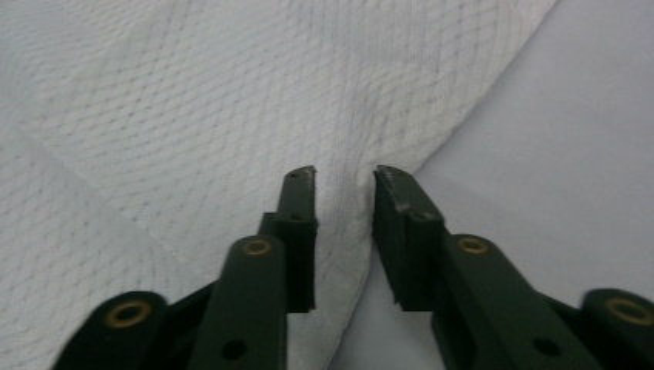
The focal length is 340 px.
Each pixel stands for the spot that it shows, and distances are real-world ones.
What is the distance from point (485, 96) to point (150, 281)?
5.16 inches

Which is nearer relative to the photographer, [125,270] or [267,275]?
[267,275]

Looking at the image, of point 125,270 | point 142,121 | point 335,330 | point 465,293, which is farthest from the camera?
point 142,121

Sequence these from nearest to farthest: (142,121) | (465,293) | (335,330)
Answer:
1. (465,293)
2. (335,330)
3. (142,121)

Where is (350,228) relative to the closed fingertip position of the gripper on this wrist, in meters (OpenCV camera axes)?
(-0.002, 0.006, -0.018)

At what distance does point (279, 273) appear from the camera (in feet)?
0.209

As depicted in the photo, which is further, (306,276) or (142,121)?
(142,121)

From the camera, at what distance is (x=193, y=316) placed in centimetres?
6.4

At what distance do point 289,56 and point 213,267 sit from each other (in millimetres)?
96

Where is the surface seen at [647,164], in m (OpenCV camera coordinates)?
(0.104, -0.007, 0.108)

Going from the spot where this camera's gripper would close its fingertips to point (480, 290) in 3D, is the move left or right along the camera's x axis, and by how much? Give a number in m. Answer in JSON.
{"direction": "right", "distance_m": 0.018}

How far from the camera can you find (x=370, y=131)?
0.106m

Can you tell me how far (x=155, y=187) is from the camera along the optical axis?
132 millimetres

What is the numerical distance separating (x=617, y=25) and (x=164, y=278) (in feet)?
0.613

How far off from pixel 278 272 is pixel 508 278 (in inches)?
1.68

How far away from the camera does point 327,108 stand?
120mm

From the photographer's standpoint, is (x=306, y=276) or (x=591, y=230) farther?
(x=591, y=230)

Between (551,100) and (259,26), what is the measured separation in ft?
0.413

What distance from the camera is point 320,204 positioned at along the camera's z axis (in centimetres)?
9.7

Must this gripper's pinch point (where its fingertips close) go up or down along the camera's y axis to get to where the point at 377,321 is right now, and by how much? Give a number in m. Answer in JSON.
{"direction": "down", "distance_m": 0.035}

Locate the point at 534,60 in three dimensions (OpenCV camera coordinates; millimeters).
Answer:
(80, -48, 128)

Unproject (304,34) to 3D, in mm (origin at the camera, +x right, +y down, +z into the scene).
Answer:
(-10, -68, 151)

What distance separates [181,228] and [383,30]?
0.381 feet

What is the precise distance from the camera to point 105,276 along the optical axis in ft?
0.365

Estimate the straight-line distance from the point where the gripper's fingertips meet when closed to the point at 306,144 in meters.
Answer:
0.026

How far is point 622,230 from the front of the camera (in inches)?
4.02

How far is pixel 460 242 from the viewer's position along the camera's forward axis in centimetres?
7.2
